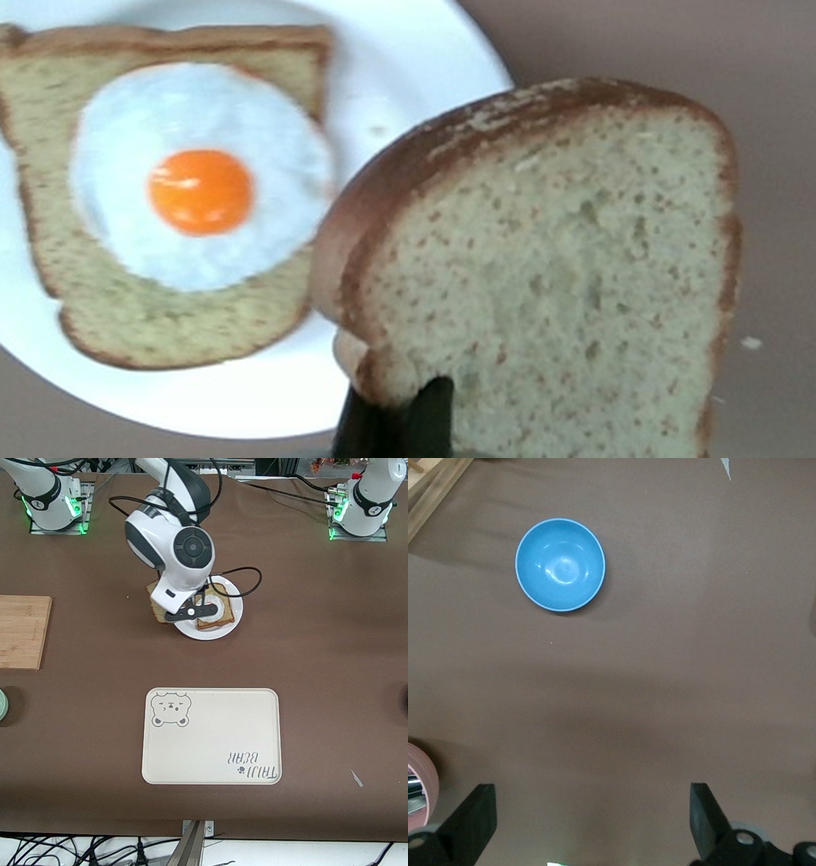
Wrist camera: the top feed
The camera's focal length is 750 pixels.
- Set the gripper width for the egg slice near [170, 189]: how wide is it in centimetres?
- 8.9 cm
